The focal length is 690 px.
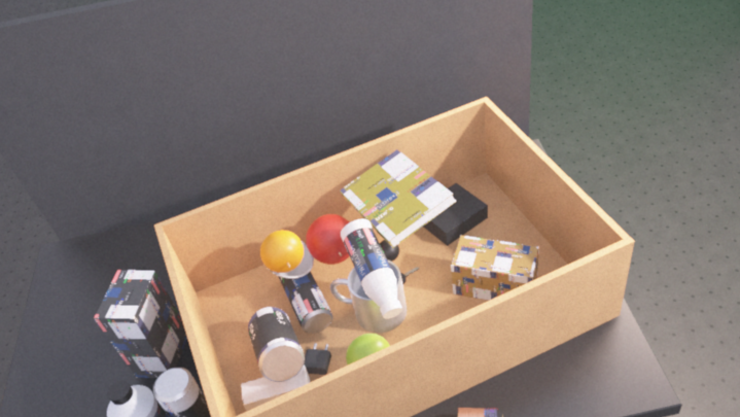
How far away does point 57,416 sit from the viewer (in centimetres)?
107.0

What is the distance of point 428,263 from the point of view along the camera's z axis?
3.869 feet

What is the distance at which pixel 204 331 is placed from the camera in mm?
1074

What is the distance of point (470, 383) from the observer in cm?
99.5

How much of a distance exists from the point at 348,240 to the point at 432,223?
0.696 feet

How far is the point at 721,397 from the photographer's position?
1860 millimetres

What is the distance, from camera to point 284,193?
1.150 metres

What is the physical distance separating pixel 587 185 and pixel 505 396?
1681 millimetres

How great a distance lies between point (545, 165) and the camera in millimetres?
1075

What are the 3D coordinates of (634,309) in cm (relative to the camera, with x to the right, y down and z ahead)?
(81.8, 31.2, 210.4)

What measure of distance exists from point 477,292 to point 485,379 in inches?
5.90

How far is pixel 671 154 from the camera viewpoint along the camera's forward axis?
8.411 feet

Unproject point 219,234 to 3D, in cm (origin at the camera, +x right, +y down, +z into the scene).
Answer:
(-24.9, 4.3, 114.8)

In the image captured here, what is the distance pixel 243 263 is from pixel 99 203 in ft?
1.337

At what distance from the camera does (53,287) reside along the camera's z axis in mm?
1270

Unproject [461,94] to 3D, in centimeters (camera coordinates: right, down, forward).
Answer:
(18.3, -22.8, 137.8)
